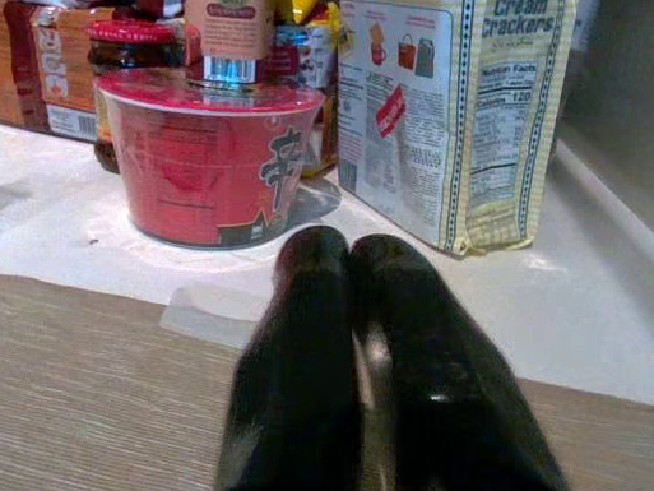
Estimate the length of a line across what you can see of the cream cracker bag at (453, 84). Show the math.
Real size ≈ 14.7 cm
Endpoints: (339, 84), (564, 85)
Apparent size = √((564 − 339)² + (85 − 84)²) = 225 px
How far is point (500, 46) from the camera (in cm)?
27.0
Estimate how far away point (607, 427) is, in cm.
19.1
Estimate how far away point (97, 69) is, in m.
0.373
